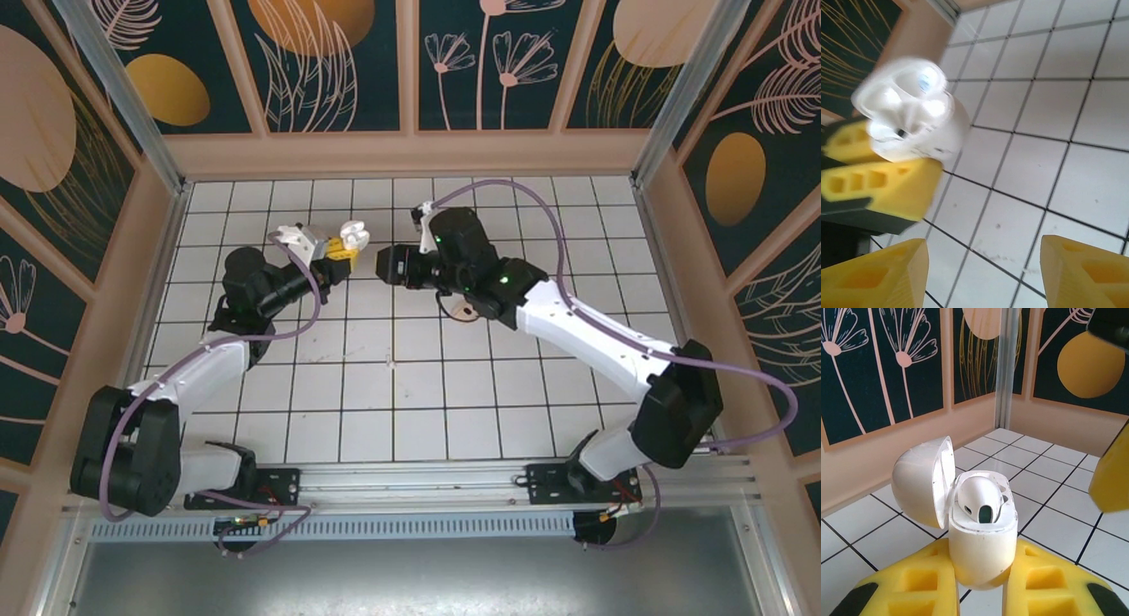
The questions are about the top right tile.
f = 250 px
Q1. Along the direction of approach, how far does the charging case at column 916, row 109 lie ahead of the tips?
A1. About 47 mm, forward only.

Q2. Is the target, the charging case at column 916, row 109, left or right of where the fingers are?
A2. My answer: left.

